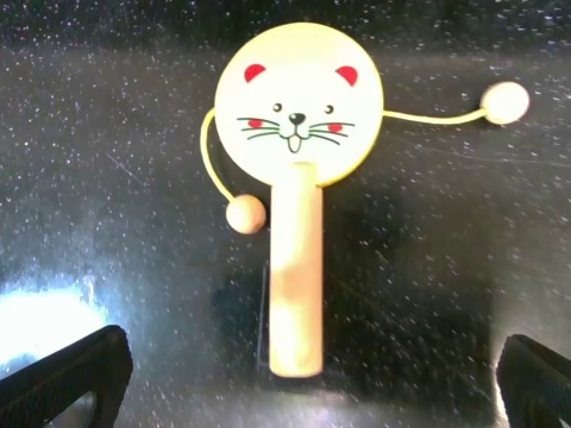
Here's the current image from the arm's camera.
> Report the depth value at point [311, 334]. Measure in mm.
107
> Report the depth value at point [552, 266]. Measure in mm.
107
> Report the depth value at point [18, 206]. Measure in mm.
143
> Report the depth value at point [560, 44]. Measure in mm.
108
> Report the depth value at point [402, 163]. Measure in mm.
116
